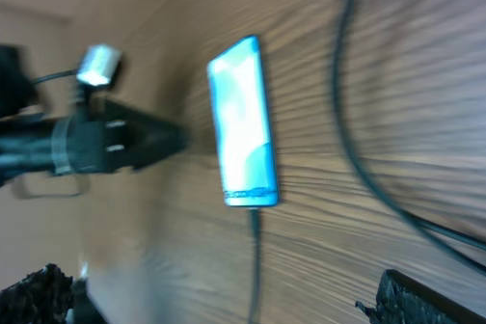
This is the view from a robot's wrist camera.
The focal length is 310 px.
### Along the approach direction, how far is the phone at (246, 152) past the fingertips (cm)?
around 20.9 centimetres

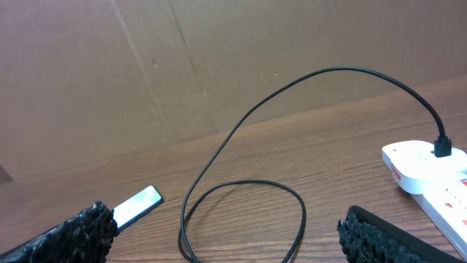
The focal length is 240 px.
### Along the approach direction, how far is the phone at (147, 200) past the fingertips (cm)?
around 28.7 centimetres

